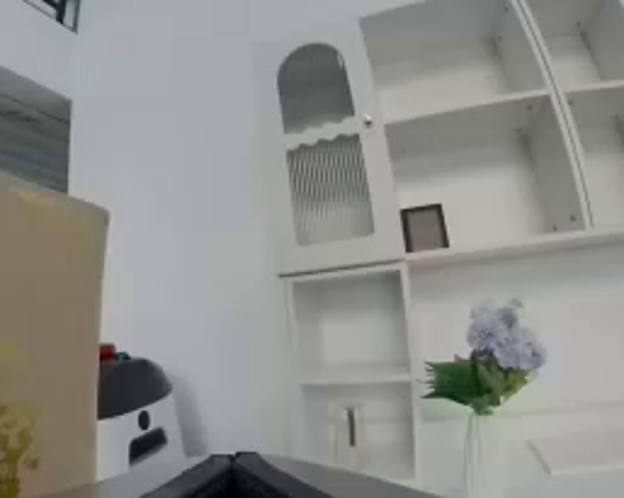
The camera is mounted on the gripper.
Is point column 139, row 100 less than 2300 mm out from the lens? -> yep
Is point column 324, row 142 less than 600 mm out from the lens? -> nope
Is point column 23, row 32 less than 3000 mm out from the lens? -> yep
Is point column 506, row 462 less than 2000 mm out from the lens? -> yep
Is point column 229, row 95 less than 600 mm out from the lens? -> nope
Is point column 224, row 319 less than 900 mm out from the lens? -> nope
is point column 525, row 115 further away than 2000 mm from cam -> nope
